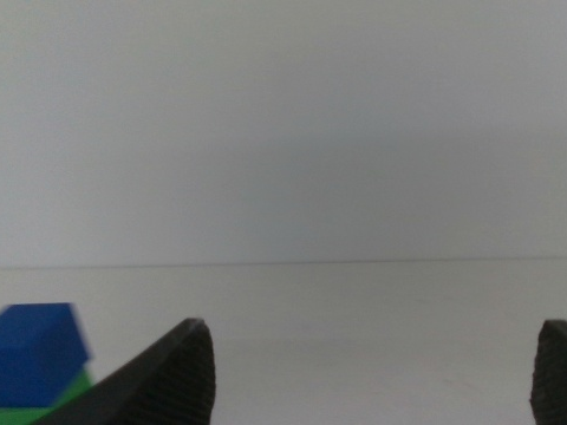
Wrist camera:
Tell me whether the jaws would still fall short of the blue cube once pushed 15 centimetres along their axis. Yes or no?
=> yes
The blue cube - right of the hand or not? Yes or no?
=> no
